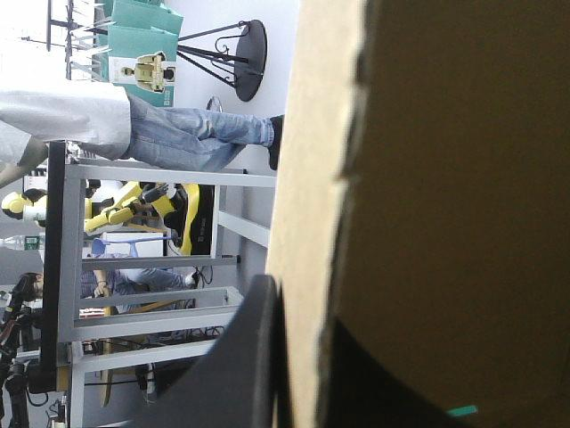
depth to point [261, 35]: 2.57 metres.
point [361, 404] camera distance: 0.06 metres.
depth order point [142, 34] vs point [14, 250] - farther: Point [142, 34].
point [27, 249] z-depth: 1.87 metres.
